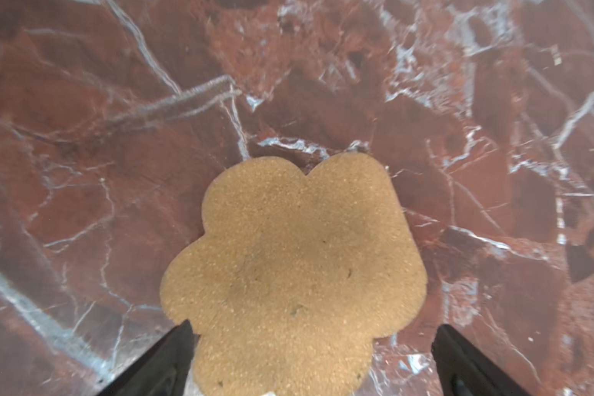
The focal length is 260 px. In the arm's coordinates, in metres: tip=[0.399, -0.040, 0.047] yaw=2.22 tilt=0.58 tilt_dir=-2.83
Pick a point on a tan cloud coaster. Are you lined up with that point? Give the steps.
Tan cloud coaster: pixel (299, 279)
Spot straight below the gripper: (296, 311)
Error right in the picture ≈ 0.001 m
Error up in the picture ≈ 0.015 m
Picture right, in the arm's axes = (cos(yaw), sin(yaw)) = (cos(2.22), sin(2.22)) = (-0.605, 0.797)
Picture up, in the arm's axes = (-sin(yaw), cos(yaw)) = (-0.797, -0.605)
Move = error right × picture right + error up × picture up = 0.001 × (-0.605, 0.797) + 0.015 × (-0.797, -0.605) = (-0.013, -0.008) m
New position = tip + move = (0.399, -0.040) + (-0.013, -0.008) = (0.386, -0.048) m
Distance to move = √((-0.013)² + (-0.008)²) = 0.015 m
Lined up (within 0.02 m)? 0.015 < 0.02, so yes
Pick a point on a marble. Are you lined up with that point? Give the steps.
Marble: pixel (499, 77)
Spot straight below the gripper: (296, 311)
Error right in the picture ≈ 0.128 m
Error up in the picture ≈ 0.122 m
Picture right, in the arm's axes = (cos(yaw), sin(yaw)) = (cos(2.22), sin(2.22)) = (-0.605, 0.797)
Picture up, in the arm's axes = (-sin(yaw), cos(yaw)) = (-0.797, -0.605)
Move = error right × picture right + error up × picture up = 0.128 × (-0.605, 0.797) + 0.122 × (-0.797, -0.605) = (-0.175, 0.028) m
New position = tip + move = (0.399, -0.040) + (-0.175, 0.028) = (0.224, -0.012) m
Distance to move = √((-0.175)² + 0.028²) = 0.177 m
Lined up (within 0.02 m)? 0.177 ≥ 0.02, so no
